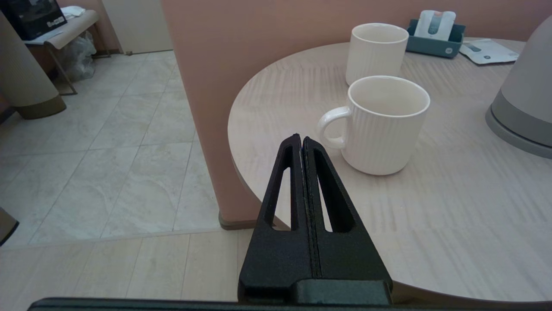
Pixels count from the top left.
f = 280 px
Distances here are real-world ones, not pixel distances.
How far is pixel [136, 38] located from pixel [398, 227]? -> Roughly 2541 mm.
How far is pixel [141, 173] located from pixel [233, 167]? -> Roughly 595 mm.
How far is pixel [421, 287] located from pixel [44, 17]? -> Roughly 2116 mm.
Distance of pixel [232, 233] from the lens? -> Roughly 1068 mm.
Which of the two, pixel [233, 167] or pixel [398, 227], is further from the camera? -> Pixel [233, 167].
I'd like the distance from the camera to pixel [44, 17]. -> Roughly 1549 mm.
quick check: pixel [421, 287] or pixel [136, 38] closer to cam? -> Pixel [421, 287].
